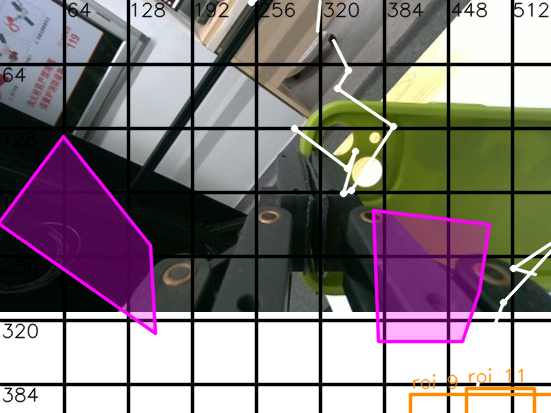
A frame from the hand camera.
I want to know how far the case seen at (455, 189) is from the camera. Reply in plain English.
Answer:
Close to 9.8 centimetres.
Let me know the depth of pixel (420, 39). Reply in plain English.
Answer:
Approximately 126.6 centimetres.
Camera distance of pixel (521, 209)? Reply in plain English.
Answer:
About 10.1 centimetres from the camera.
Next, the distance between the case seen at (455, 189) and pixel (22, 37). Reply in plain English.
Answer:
Approximately 137.7 centimetres.
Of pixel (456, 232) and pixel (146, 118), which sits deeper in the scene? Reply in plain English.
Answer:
Pixel (146, 118) is the more distant one.
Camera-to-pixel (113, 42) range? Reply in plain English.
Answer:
Maybe 106.8 centimetres.
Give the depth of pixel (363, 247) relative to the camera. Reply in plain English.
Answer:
Maybe 6.0 centimetres.
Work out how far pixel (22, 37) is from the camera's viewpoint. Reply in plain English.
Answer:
It's 98.8 centimetres away.
